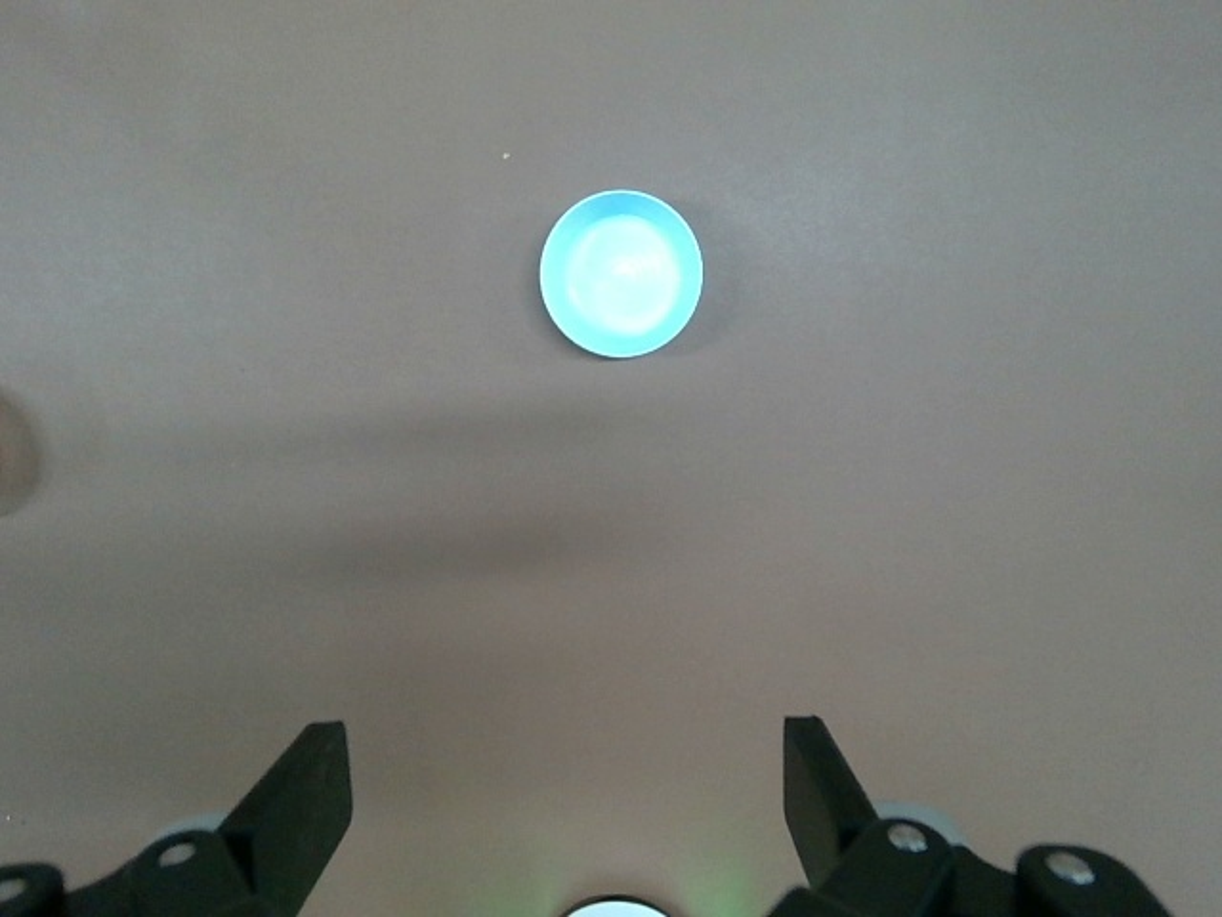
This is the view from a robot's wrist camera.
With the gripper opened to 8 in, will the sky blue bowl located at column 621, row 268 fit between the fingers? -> Yes.
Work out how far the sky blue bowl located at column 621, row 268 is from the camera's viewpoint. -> I'd estimate 57.4 cm.
